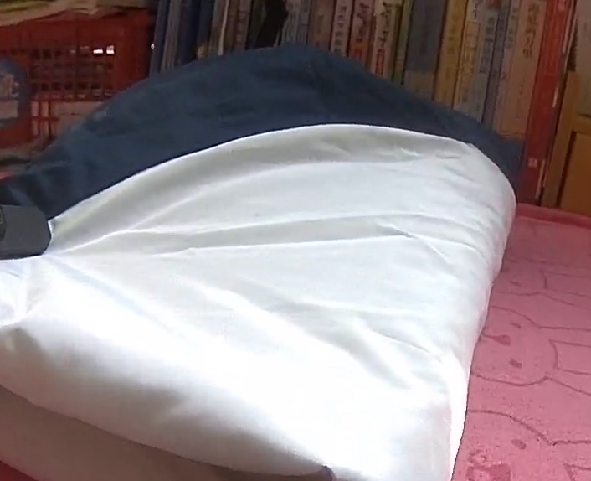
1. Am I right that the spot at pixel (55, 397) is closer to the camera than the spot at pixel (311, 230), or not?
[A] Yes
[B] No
[A] Yes
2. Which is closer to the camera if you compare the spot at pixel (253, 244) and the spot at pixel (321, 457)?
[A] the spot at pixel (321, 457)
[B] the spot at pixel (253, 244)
[A] the spot at pixel (321, 457)
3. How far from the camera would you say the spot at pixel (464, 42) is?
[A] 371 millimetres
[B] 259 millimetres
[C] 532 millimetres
[C] 532 millimetres
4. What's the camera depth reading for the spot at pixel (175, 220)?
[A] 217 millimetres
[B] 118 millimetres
[A] 217 millimetres
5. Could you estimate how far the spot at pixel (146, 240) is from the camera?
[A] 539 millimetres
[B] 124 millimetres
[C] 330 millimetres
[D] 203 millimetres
[D] 203 millimetres
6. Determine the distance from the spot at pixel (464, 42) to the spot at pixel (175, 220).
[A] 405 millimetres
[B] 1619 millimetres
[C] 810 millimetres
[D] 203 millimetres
[A] 405 millimetres
